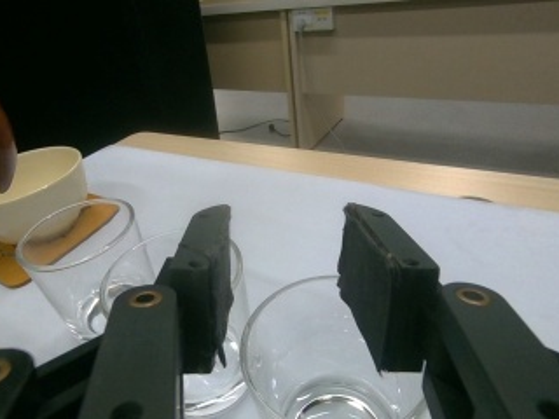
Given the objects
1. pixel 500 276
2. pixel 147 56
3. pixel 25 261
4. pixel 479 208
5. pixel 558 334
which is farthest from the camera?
pixel 147 56

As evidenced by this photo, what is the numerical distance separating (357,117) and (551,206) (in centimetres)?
205.3

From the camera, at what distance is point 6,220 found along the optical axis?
318 millimetres

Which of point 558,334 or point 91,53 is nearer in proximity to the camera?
point 558,334

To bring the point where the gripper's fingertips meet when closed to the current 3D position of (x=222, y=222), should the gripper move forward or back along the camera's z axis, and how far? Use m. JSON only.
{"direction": "back", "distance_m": 0.018}

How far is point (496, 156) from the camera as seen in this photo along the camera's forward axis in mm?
1790

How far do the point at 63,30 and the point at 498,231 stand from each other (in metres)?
1.165

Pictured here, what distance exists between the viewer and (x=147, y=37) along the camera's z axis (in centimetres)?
131.0

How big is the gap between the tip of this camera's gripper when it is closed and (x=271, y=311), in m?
0.066

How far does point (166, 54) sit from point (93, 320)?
1.340 meters

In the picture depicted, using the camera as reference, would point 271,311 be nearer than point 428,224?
Yes

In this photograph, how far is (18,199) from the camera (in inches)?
12.23

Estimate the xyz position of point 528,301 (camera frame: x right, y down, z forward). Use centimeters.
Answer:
(16.3, 6.0, 26.0)

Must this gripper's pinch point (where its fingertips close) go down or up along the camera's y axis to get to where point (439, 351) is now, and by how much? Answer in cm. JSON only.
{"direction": "down", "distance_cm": 1.9}

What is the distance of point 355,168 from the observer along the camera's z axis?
1.554ft

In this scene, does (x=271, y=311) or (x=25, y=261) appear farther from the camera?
(x=25, y=261)

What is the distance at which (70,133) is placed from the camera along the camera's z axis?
1076mm

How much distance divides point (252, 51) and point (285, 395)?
1.777m

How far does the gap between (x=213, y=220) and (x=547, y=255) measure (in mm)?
294

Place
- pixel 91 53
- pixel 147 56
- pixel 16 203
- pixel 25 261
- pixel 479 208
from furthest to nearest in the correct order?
pixel 147 56
pixel 91 53
pixel 479 208
pixel 16 203
pixel 25 261

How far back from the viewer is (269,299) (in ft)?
0.546

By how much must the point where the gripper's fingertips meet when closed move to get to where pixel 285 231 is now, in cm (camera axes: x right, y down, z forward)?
(0.4, 1.3, 23.5)

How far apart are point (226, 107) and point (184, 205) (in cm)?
247.5

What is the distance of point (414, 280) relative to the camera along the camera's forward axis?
0.240 feet

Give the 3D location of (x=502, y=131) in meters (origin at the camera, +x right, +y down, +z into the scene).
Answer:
(1.121, -0.393, 1.993)

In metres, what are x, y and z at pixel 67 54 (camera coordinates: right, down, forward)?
(-0.603, -0.440, 1.033)

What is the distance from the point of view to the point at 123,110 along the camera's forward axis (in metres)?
1.263
